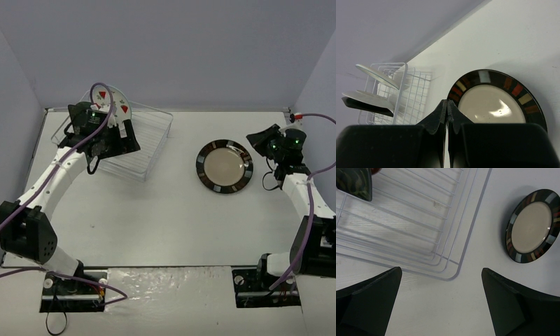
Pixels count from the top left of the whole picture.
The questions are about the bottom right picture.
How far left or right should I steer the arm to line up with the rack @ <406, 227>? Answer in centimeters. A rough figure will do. left 8
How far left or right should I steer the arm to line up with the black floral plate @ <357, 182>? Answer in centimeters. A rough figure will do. left 13
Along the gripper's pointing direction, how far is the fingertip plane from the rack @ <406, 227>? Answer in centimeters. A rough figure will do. 15
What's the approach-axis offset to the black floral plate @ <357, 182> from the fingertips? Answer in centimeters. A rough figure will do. 13
